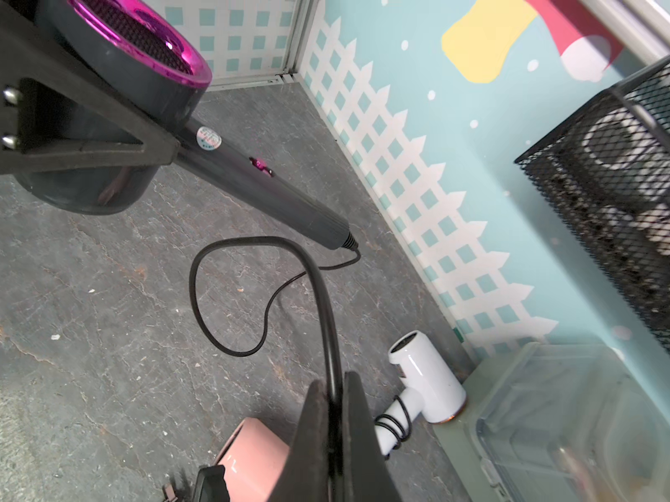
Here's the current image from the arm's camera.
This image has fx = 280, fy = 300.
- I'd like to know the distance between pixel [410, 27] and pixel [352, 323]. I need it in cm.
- Close to 47.8 cm.
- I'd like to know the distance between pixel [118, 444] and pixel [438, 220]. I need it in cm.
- Close to 57.5 cm.
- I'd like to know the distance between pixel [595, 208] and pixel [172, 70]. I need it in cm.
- Close to 31.5 cm.
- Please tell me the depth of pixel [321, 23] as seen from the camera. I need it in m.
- Depth: 0.606 m.
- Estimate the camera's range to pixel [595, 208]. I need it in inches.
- 9.2 in or so.
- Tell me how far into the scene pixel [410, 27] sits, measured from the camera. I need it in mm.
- Roughly 467 mm from the viewpoint.
